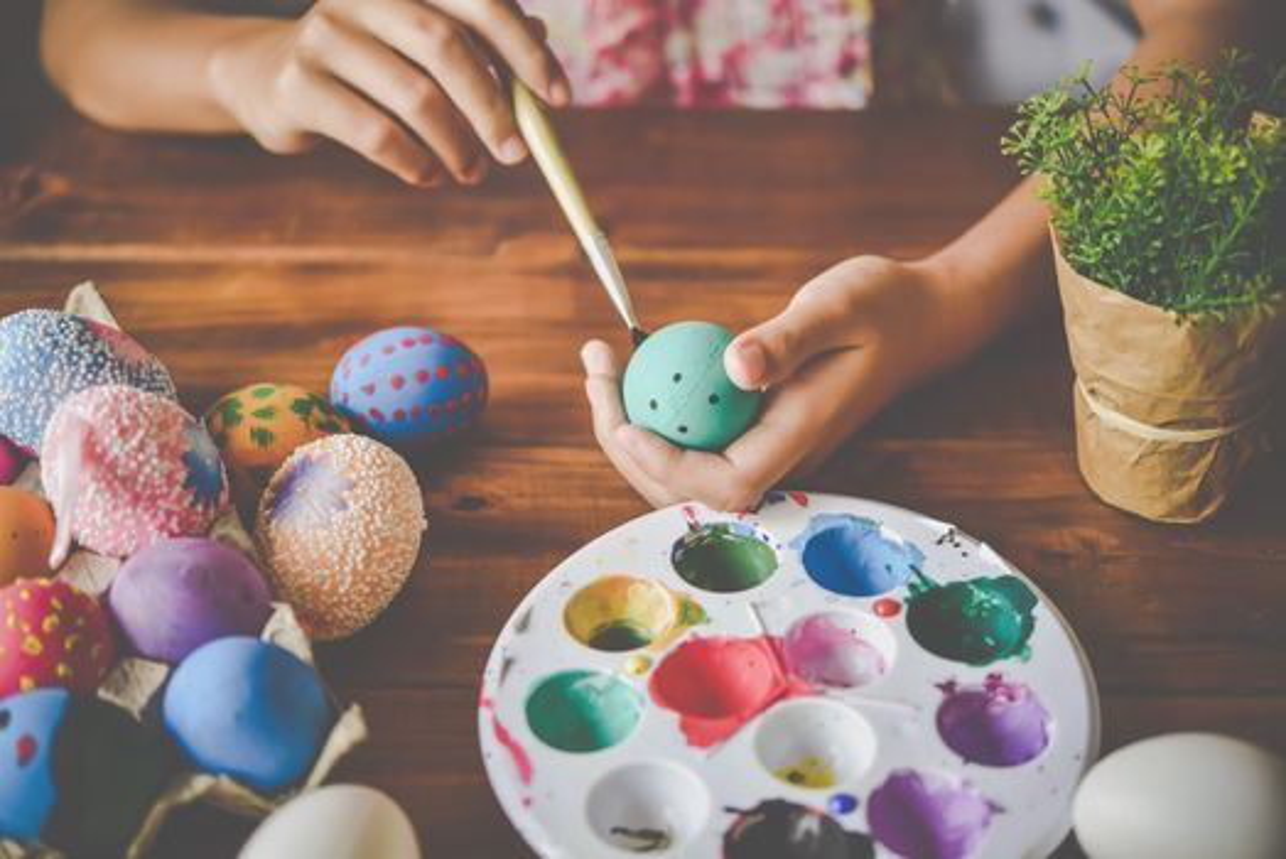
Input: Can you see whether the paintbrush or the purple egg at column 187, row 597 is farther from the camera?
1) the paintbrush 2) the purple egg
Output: 1) the paintbrush
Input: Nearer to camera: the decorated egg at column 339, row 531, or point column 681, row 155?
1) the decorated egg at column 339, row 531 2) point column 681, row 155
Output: 1) the decorated egg at column 339, row 531
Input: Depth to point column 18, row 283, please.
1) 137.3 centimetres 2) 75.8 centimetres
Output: 2) 75.8 centimetres
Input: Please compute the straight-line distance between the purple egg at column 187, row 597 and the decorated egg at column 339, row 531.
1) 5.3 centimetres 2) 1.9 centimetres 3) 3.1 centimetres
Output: 1) 5.3 centimetres
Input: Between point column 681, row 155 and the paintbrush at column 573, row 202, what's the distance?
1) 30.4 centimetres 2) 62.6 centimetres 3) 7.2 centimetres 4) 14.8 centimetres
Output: 4) 14.8 centimetres
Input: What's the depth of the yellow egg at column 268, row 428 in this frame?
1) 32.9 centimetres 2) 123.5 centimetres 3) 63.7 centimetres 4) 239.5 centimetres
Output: 3) 63.7 centimetres
